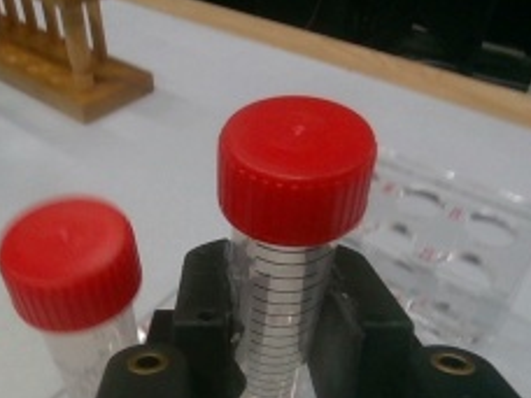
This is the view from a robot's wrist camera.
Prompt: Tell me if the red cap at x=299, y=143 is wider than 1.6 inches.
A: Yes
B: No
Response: B

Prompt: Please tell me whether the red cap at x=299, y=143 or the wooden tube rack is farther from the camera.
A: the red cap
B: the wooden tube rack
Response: B

